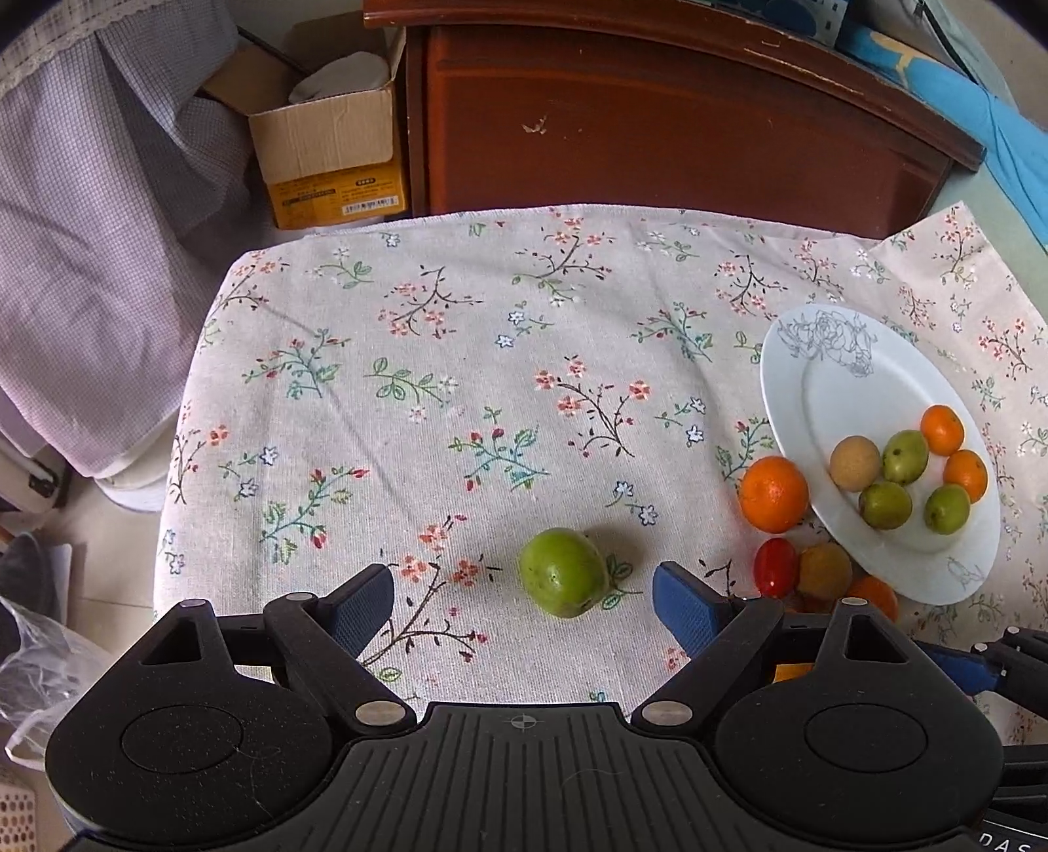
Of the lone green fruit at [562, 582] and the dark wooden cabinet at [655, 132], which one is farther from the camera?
the dark wooden cabinet

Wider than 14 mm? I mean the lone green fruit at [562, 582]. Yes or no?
yes

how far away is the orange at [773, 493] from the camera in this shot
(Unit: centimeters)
18.7 cm

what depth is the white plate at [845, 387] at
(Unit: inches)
10.0 in

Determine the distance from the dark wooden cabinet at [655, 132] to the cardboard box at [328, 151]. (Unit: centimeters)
26.9 cm

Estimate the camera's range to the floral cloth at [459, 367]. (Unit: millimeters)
237 mm

